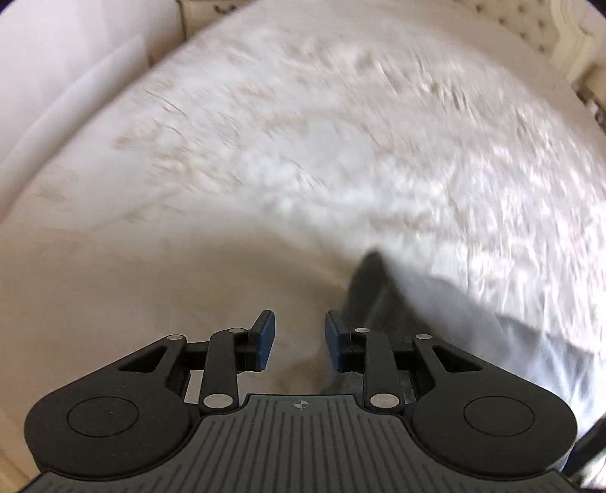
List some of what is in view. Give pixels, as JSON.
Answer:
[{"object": "tufted headboard", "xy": [530, 27]}, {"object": "pants", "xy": [373, 288]}]

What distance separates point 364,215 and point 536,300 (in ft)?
0.85

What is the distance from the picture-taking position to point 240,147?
0.29 meters

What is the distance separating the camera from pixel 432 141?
0.35 m

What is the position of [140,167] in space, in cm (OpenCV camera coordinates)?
(-16.9, -9.1, 25.0)

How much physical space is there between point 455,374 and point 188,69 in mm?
483

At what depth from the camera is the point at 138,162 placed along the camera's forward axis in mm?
253

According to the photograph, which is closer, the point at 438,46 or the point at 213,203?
the point at 213,203

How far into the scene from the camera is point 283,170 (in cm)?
28.9

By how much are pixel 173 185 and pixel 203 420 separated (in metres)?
0.25

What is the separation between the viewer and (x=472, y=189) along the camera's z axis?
0.32 m

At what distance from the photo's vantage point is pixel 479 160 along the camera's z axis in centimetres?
35.3

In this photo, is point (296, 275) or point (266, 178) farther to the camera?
point (266, 178)

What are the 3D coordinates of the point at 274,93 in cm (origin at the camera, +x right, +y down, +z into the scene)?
(-3.8, -22.4, 34.7)

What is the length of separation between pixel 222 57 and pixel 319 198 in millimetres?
330

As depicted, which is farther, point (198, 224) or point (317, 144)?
point (317, 144)

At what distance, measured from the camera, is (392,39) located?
0.54 metres

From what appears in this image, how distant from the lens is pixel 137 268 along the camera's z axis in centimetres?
20.4
